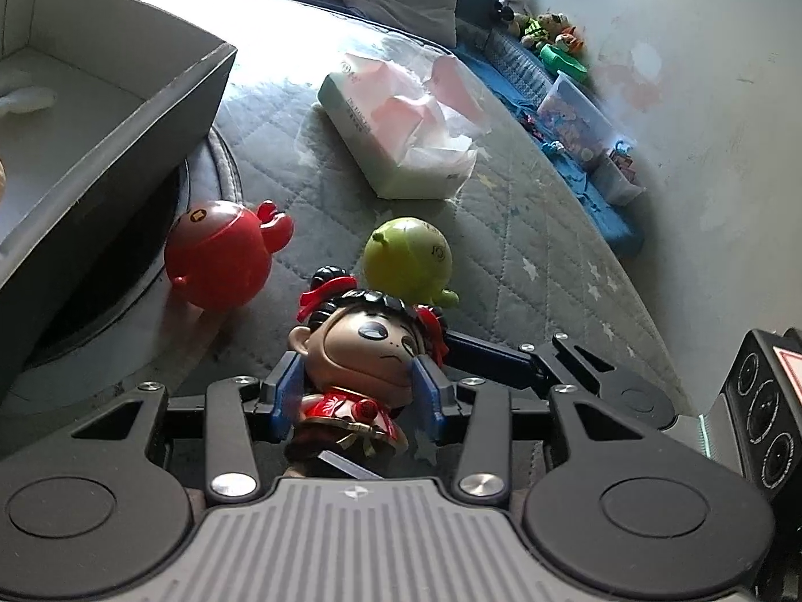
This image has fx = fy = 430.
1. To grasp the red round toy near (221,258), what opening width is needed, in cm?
4.6cm.
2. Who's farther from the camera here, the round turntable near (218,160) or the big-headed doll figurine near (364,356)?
The round turntable.
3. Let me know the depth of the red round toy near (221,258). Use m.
0.165m.
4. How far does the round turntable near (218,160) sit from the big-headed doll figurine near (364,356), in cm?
17.3cm.
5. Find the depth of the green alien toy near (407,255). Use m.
0.219m.
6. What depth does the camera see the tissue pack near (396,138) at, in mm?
281mm.
